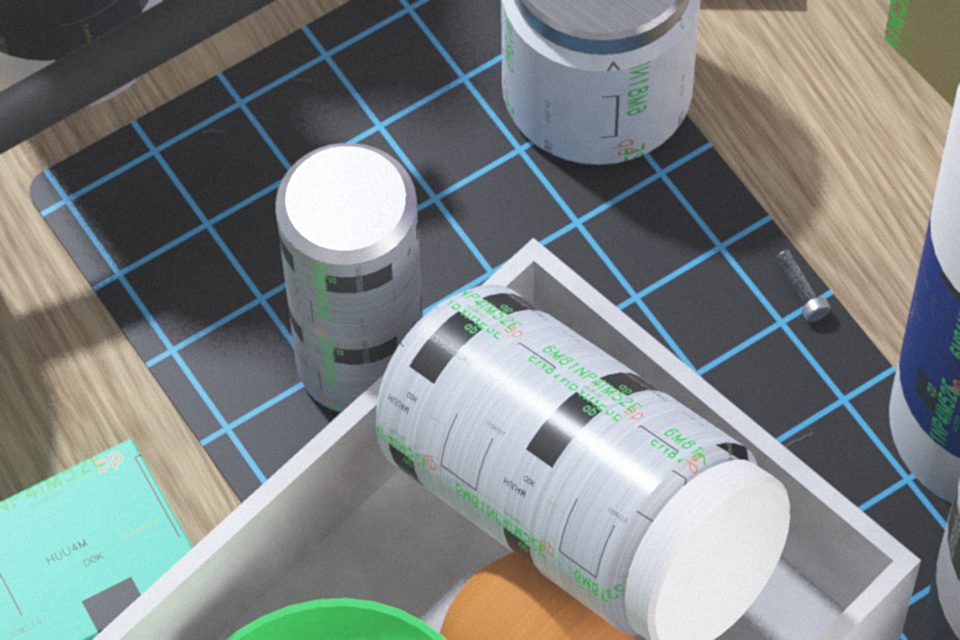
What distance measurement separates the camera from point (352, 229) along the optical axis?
1.241 m

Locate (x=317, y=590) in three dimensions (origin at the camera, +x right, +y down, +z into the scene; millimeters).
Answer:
(-64, 107, 1314)

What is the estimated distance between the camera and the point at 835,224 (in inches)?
54.99

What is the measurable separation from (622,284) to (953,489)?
16.5cm

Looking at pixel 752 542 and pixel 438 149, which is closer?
pixel 752 542

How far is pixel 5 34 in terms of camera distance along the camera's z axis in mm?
1379

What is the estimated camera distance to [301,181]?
125.1 centimetres

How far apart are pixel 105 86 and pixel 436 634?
26.1cm

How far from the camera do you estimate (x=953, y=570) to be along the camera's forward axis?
48.65 inches

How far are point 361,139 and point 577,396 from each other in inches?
10.03

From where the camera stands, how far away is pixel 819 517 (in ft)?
4.146

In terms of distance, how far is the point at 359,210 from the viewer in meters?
1.245

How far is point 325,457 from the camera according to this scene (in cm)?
126.8

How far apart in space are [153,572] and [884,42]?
0.401 m

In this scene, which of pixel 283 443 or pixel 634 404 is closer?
pixel 634 404

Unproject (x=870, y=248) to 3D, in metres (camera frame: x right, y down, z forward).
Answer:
(0.164, -0.030, 1.391)

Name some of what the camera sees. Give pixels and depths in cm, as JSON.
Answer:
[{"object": "jar", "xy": [581, 467], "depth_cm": 118.3}]

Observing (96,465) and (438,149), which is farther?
(438,149)
